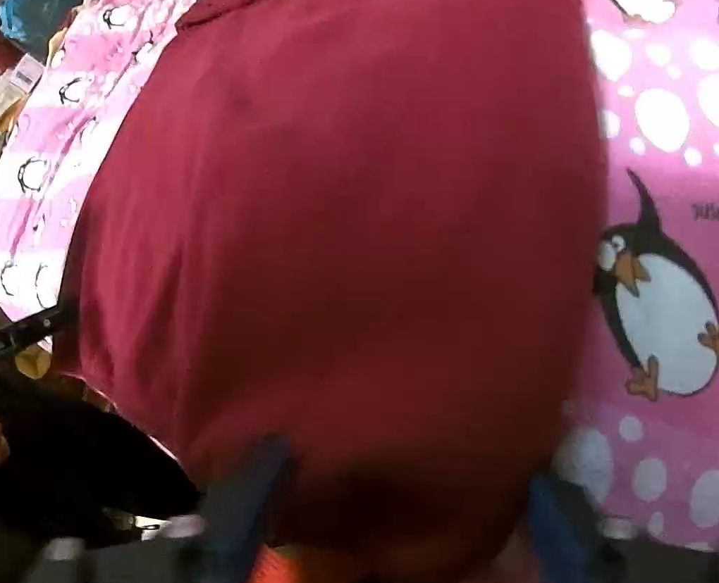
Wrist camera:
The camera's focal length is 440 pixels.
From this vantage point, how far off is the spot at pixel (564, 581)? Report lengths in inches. roughly 2.6 in
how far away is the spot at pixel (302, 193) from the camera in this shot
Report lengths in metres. roughly 0.158 m
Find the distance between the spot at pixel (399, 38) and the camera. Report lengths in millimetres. roughly 165 mm
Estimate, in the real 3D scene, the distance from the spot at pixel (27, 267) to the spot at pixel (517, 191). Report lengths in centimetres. roughly 50.5 cm
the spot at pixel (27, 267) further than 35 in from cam no
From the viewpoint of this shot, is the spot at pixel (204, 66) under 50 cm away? yes
